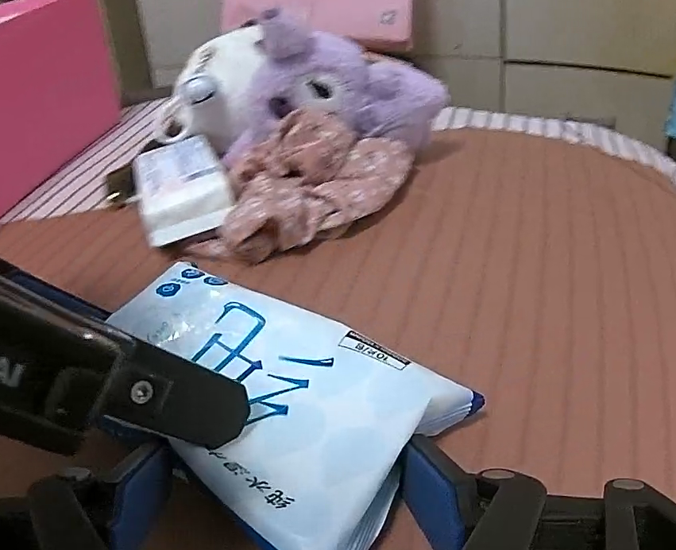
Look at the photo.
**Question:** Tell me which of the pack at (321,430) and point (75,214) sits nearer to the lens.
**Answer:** the pack at (321,430)

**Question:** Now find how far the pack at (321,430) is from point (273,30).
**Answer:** roughly 192 mm

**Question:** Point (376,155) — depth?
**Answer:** roughly 281 mm

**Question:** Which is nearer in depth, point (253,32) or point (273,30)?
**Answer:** point (273,30)

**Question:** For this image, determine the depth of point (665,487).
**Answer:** roughly 153 mm

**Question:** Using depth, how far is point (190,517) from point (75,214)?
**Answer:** roughly 208 mm

